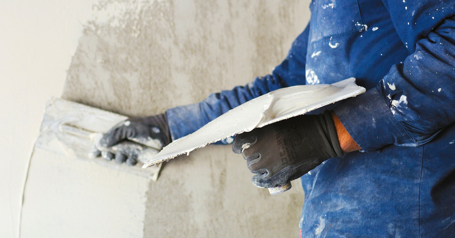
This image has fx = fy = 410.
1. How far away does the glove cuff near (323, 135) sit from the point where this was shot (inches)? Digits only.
27.2
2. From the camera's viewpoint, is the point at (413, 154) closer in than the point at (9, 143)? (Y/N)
Y.
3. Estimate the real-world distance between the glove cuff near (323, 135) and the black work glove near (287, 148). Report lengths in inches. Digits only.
2.6
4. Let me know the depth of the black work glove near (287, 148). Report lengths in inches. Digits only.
26.9
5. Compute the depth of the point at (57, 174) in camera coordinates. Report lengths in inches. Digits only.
40.9
